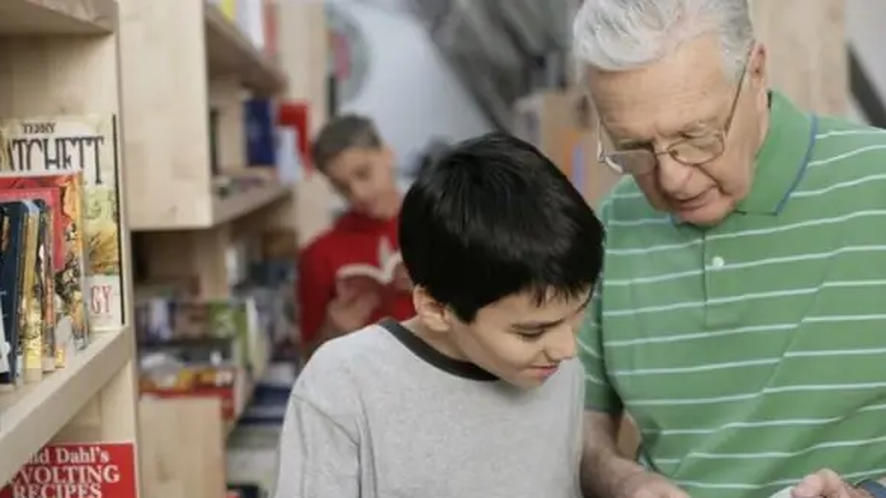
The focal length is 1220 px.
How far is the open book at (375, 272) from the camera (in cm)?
304.9
